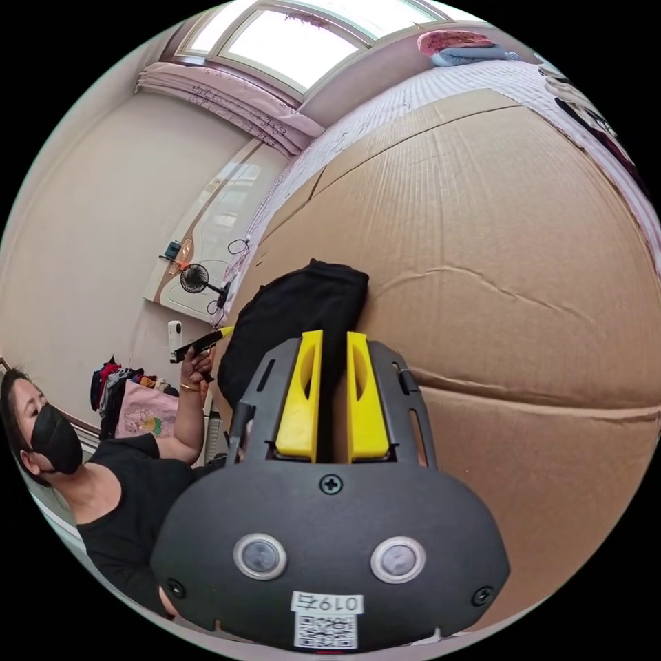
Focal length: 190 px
farther object (the point at [211, 243] | the point at [166, 276])	the point at [211, 243]
the point at [464, 203] distance from lens	7.7 in
the point at [367, 475] depth value	1.8 in
